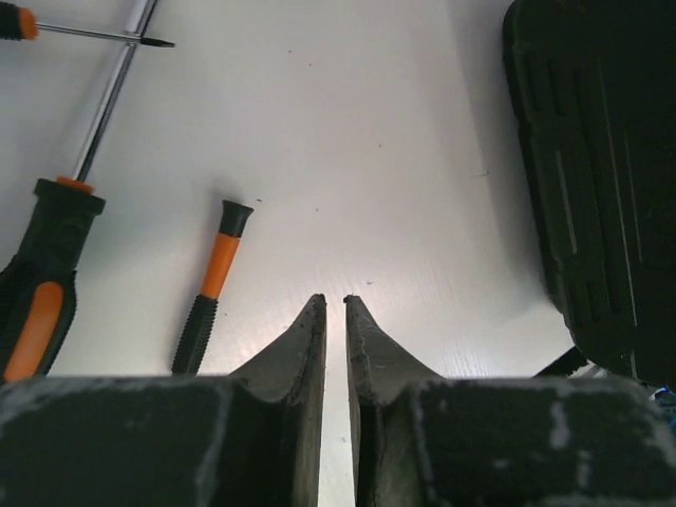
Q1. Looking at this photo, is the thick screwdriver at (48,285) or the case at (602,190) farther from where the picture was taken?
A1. the case

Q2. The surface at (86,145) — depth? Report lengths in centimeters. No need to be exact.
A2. about 18 centimeters

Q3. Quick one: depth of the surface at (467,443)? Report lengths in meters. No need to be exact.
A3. about 0.03 meters

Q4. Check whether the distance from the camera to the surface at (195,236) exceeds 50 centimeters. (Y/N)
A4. N

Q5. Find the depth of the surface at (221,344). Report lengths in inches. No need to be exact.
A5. about 9 inches

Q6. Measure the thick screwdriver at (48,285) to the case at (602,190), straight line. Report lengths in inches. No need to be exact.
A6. about 14 inches

